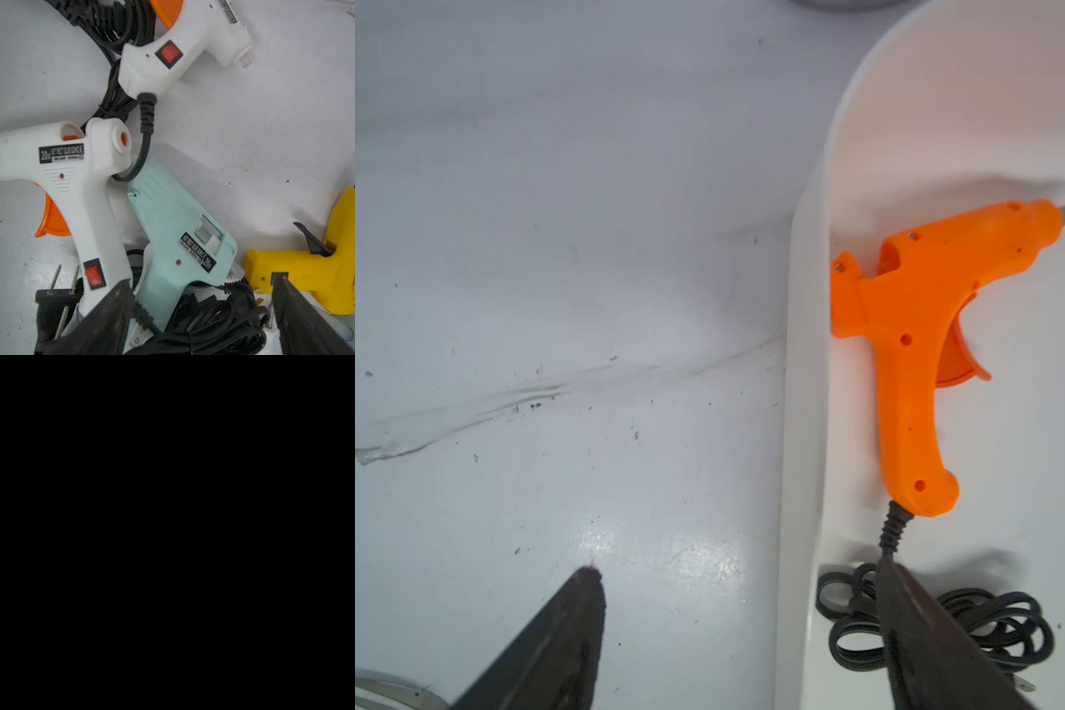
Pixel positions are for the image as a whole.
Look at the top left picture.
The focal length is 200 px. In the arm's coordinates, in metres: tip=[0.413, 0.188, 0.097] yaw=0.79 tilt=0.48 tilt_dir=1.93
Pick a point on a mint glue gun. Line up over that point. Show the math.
Mint glue gun: at (173, 221)
Going straight down, the gripper lands at: (194, 258)
Gap right in the picture ~ -0.013 m
Gap up in the picture ~ 0.023 m
Picture right, in the arm's axes = (cos(yaw), sin(yaw)) = (cos(0.79), sin(0.79)) = (0.704, 0.710)
Picture up, in the arm's axes = (-sin(yaw), cos(yaw)) = (-0.710, 0.704)
Move = gap right * picture right + gap up * picture up = -0.013 * (0.704, 0.710) + 0.023 * (-0.710, 0.704) = (-0.025, 0.007) m
Target = tip + move = (0.413, 0.188) + (-0.025, 0.007) = (0.388, 0.195) m
Distance to move = sqrt((-0.025)**2 + 0.007**2) = 0.026 m
Lined up already (within 0.02 m)? 0.026 >= 0.02, so no
